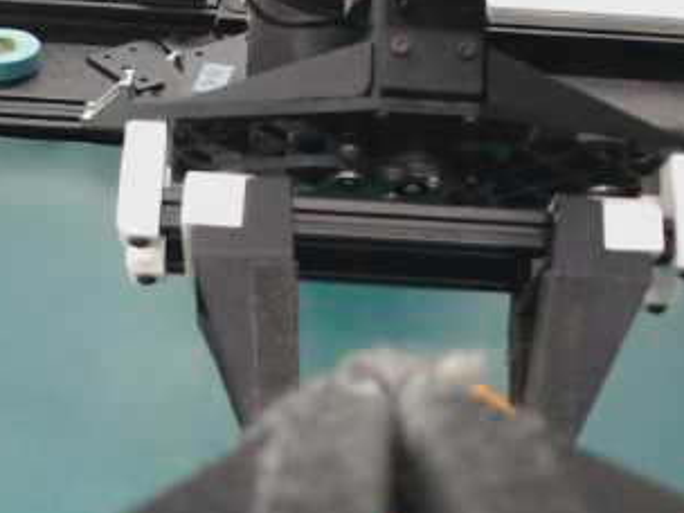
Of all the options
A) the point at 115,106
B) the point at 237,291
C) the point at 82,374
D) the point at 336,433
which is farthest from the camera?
the point at 115,106

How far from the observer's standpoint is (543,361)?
0.278 metres

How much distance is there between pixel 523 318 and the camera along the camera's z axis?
0.960 ft

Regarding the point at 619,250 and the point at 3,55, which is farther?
the point at 3,55

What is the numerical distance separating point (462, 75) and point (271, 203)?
0.044 m

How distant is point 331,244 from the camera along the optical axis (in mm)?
288

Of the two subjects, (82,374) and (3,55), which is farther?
(3,55)

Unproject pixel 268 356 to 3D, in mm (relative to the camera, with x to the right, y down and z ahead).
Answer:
(-13, 18, 268)

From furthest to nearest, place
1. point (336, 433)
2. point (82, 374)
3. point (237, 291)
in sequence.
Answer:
point (82, 374) → point (237, 291) → point (336, 433)

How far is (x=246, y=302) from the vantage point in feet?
0.875

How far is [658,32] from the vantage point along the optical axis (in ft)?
3.109

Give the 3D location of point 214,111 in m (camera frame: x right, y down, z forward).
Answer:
(-0.024, -0.028, 0.282)

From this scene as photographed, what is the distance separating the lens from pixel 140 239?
0.916 ft

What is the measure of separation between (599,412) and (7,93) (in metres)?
0.393

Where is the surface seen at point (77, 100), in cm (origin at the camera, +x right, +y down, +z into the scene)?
(-14.9, -8.8, 82.6)

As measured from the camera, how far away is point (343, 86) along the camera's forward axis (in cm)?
28.7

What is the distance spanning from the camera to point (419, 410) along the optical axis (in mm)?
103

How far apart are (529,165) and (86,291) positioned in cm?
41.1

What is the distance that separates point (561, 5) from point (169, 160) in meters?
0.734

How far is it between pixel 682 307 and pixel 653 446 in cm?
10.9

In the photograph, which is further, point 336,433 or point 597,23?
point 597,23

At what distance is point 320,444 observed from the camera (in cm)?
9.2

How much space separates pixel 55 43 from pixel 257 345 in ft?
2.178
